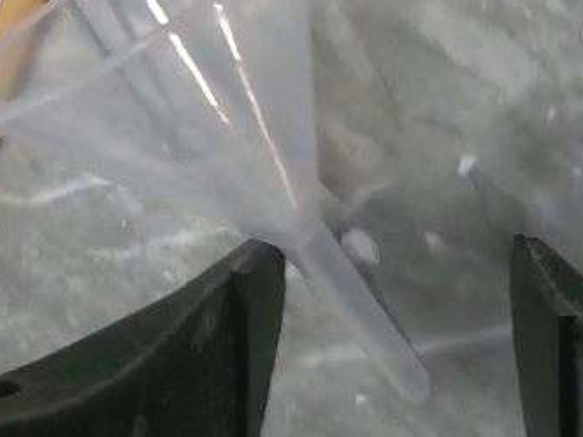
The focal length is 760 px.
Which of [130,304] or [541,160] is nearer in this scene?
[541,160]

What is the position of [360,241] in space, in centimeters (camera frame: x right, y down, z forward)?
(1.5, 0.5, 15.7)

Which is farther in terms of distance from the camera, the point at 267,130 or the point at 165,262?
the point at 165,262

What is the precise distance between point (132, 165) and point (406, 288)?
5.9 centimetres

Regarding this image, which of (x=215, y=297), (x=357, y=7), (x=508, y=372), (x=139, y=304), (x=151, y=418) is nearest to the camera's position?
(x=151, y=418)

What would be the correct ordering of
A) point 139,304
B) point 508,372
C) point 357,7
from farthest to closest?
1. point 139,304
2. point 508,372
3. point 357,7

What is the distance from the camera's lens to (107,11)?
0.498 ft

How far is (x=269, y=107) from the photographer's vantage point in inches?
5.37

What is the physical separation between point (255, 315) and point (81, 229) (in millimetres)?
64

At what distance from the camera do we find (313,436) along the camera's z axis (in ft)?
0.598

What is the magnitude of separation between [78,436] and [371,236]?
0.096 metres

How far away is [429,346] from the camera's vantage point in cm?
16.3

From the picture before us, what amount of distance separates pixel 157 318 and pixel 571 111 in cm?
8.0

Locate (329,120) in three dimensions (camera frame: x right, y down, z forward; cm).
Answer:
(0.8, -1.9, 14.8)

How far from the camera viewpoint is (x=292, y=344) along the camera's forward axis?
0.568 feet

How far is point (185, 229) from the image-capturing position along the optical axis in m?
0.169

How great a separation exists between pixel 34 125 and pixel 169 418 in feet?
0.260

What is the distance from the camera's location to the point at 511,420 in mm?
164

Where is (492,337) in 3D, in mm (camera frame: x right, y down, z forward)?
(42, 25, 157)

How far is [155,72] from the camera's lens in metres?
0.136

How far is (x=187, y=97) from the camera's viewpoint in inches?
5.37

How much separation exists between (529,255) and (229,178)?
5.5 centimetres

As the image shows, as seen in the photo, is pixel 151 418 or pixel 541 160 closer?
pixel 151 418
